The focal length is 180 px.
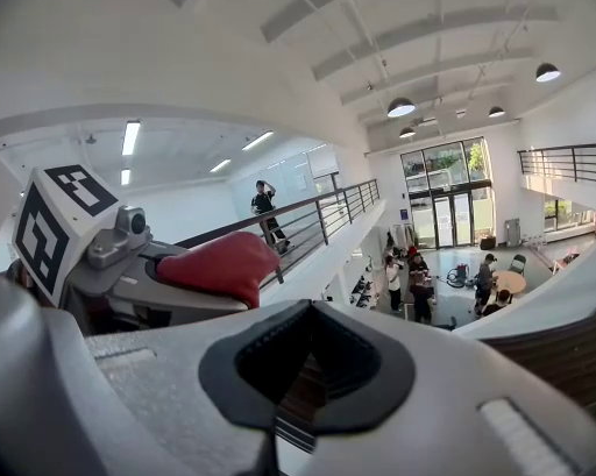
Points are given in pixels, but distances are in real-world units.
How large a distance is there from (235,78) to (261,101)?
42.0 cm

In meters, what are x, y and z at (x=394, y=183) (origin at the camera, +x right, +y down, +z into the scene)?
(3.821, -2.126, 6.153)

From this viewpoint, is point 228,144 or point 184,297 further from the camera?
point 228,144

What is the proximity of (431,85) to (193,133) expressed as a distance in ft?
22.44

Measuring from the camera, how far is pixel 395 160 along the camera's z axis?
5824 mm

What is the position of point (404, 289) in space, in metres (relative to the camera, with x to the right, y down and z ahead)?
(3.132, 1.603, 4.676)

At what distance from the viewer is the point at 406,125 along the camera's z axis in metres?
4.94

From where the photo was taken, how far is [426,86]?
308.9cm

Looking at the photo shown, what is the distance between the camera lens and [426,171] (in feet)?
17.85

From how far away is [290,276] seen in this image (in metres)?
2.18

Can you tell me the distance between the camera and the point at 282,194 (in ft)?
18.35

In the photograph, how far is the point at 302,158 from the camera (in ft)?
15.87

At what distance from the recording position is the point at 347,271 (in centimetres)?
372.8

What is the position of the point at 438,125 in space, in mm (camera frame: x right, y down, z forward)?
(4060, -3192, 3536)

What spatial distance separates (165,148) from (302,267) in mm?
5289

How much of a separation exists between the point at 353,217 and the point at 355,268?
129.7cm

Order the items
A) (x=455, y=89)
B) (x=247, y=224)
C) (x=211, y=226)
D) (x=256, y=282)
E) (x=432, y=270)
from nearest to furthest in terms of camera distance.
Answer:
(x=256, y=282), (x=247, y=224), (x=455, y=89), (x=432, y=270), (x=211, y=226)

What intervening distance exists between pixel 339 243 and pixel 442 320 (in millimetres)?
3235

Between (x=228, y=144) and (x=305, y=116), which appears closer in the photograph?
(x=305, y=116)

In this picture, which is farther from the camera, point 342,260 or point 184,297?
point 342,260

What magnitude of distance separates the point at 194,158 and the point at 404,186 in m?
8.20

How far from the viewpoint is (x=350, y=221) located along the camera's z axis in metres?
3.87

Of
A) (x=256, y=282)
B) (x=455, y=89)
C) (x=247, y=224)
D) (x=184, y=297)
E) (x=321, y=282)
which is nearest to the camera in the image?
(x=184, y=297)
